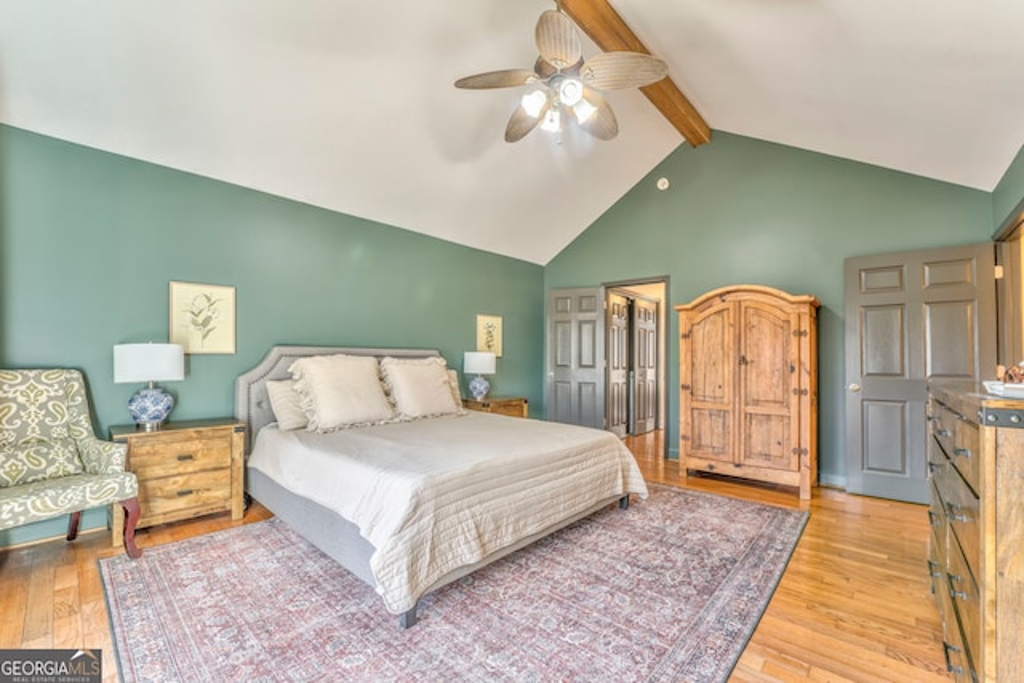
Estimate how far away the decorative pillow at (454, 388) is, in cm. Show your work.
Opposite edges: (451, 368), (460, 408)
Physical size: about 40.2 cm
Size in pixels = sqrt((460 - 451)^2 + (408 - 368)^2) = 41 px
Focal length: about 460 px
Depth = focal length * physical size / size in pixels = 460 * 40.2 / 41 = 451.0 cm
